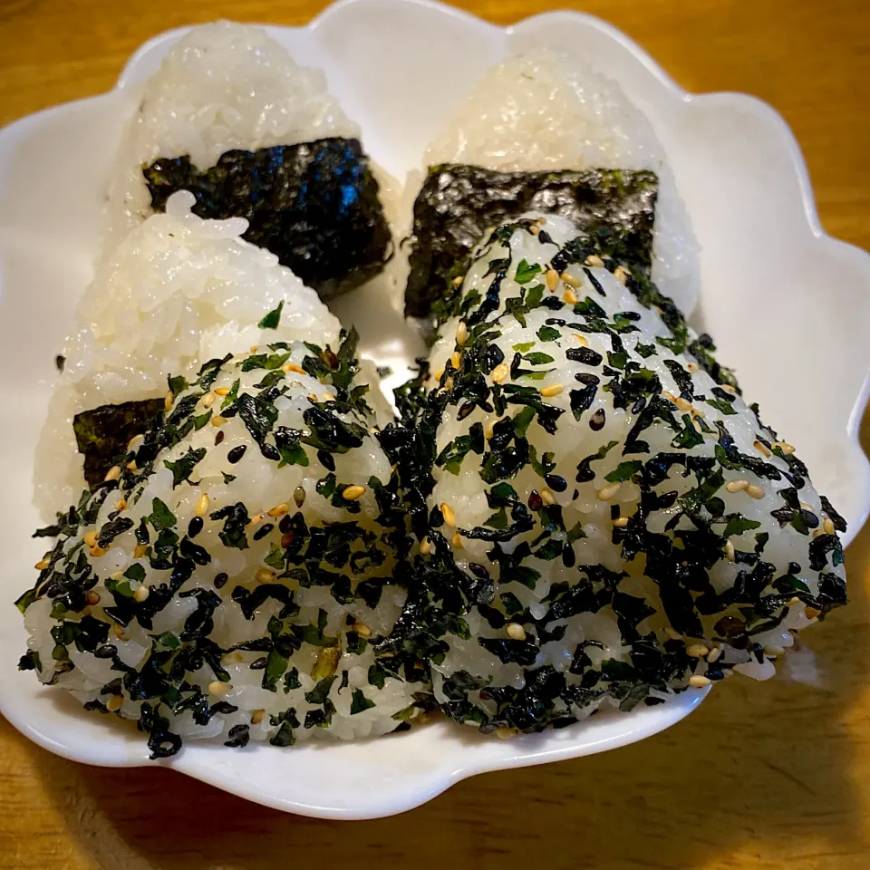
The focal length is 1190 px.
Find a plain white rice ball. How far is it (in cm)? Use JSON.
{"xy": [165, 325], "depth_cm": 22.4}
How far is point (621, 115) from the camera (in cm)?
26.0
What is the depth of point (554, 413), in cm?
18.9
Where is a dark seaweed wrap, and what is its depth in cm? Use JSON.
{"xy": [510, 198], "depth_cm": 25.1}
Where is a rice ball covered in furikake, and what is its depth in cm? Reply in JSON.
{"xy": [595, 497], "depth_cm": 19.2}
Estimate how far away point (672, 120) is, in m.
0.28
